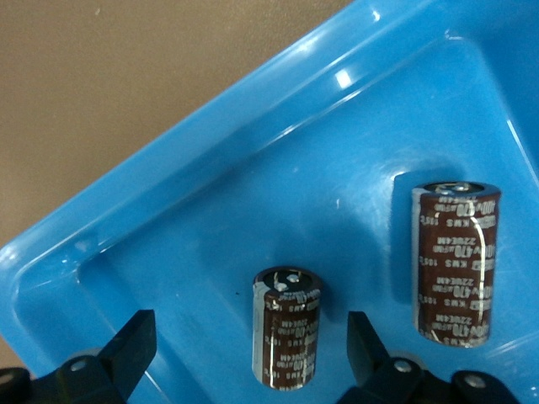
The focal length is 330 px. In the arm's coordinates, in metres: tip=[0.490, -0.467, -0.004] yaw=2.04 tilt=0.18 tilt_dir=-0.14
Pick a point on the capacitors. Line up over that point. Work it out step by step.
Capacitors: at (289, 326)
Spot straight below the gripper: (252, 325)
Offset right in the picture: about 0.020 m
Offset up in the picture: about 0.020 m
Picture right, in the arm's axes = (cos(yaw), sin(yaw)) = (cos(2.04), sin(2.04)) = (-0.452, 0.892)
Picture up, in the arm's axes = (-sin(yaw), cos(yaw)) = (-0.892, -0.452)
Move = offset right * picture right + offset up * picture up = 0.020 * (-0.452, 0.892) + 0.020 * (-0.892, -0.452) = (-0.027, 0.009) m
Target = tip + move = (0.490, -0.467) + (-0.027, 0.009) = (0.463, -0.458) m
Distance to move = sqrt((-0.027)^2 + 0.009^2) = 0.028 m
Lined up before the move (within 0.02 m)? 0.028 >= 0.02, so no
